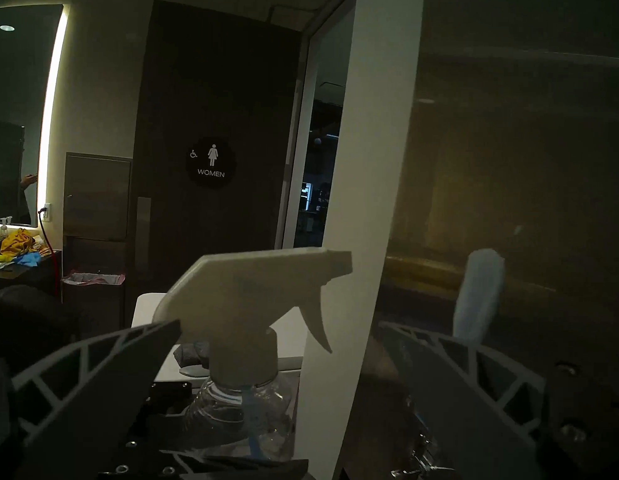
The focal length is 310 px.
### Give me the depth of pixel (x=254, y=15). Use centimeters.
Roughly 172.8 cm.

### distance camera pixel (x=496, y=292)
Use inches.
8.4 in, roughly.

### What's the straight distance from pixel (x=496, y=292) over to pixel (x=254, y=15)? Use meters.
The distance is about 2.132 m.

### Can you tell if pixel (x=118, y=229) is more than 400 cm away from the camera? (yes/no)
no

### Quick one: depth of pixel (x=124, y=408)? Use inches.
Roughly 2.9 in from the viewpoint.

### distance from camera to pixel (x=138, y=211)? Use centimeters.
Maybe 163.3 cm.

